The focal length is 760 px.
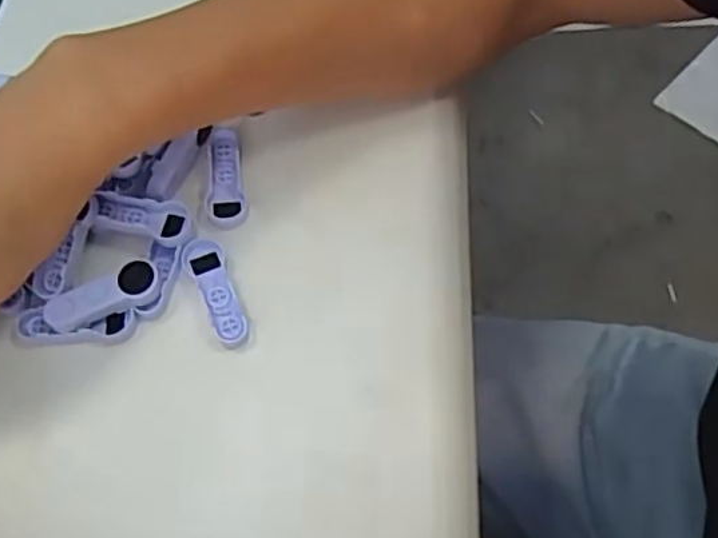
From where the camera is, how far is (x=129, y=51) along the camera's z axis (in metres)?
0.281

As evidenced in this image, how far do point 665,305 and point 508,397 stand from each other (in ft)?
2.271

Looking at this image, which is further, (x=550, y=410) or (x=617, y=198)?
(x=617, y=198)

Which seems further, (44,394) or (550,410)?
(550,410)

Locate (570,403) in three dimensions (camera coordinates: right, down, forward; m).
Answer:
(0.130, 0.084, 0.500)

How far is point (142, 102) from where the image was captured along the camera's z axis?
282 millimetres

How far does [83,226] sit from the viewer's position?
322 millimetres

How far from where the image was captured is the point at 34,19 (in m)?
0.413

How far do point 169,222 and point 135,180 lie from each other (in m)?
0.026

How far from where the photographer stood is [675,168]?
3.923 feet

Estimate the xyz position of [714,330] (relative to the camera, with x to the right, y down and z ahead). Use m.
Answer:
(0.470, 0.081, 1.093)

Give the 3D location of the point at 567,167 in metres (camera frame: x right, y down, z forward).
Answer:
(0.318, -0.158, 1.229)

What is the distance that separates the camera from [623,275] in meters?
1.130

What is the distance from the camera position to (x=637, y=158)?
4.037 ft

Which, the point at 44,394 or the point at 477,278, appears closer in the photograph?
the point at 44,394

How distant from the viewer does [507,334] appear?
54.1 cm

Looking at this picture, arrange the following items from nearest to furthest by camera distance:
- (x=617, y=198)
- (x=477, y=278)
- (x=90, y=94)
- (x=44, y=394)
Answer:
(x=90, y=94) → (x=44, y=394) → (x=477, y=278) → (x=617, y=198)

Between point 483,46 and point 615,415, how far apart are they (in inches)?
9.90

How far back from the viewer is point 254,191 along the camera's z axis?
0.352 metres

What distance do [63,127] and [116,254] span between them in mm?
80

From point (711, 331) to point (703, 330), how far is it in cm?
1.0

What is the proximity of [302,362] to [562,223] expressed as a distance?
3.171 ft

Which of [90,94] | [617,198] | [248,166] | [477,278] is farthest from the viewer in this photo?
[617,198]
